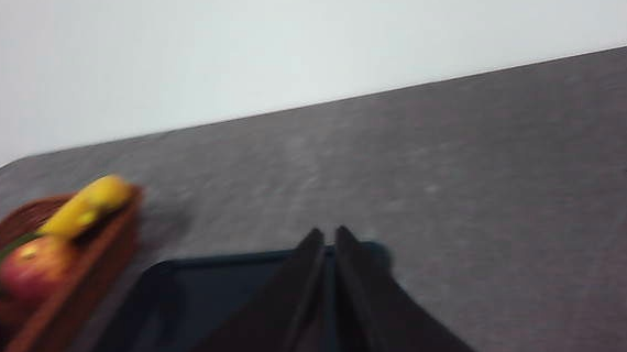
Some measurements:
<question>How far does the arm still need to advance before the fingertips are even with the black tray @ (187, 304)? A rough figure will do. Use a full sentence.</question>
<answer>Moving straight along its axis, the tool tip reaches the level of the black tray @ (187, 304) after 28 cm.</answer>
<question>How far do I shift left or right to line up with the black tray @ (187, 304)? A rough figure will do. Use a full sentence.</question>
<answer>To be in line with the black tray @ (187, 304), the fingertips should slide 13 cm to the left.</answer>
